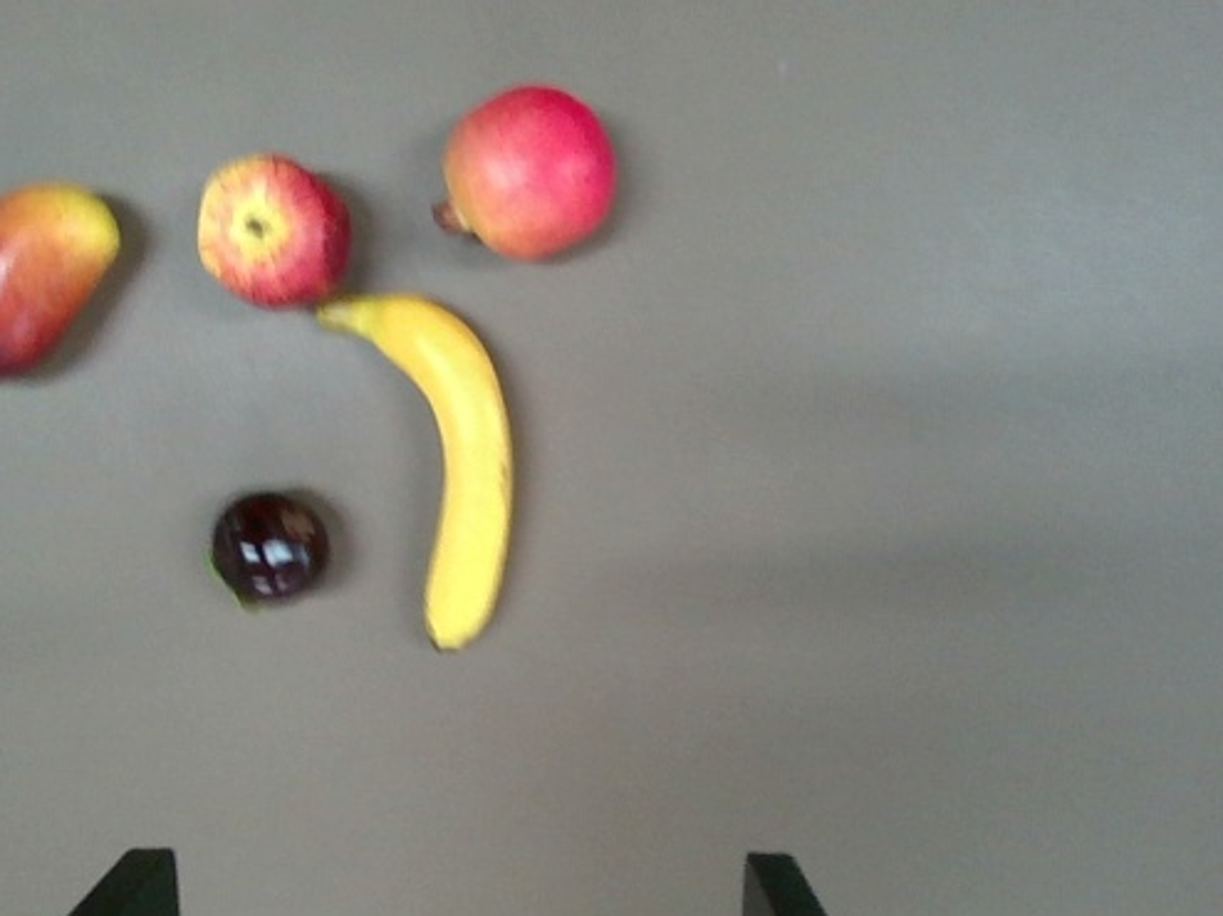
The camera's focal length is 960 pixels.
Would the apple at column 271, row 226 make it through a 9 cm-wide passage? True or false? true
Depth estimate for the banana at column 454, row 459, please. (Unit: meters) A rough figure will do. 0.48
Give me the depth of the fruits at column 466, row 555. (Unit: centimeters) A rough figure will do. 49
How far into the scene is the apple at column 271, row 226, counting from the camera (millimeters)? 435
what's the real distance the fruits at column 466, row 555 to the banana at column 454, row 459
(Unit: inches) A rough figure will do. 2
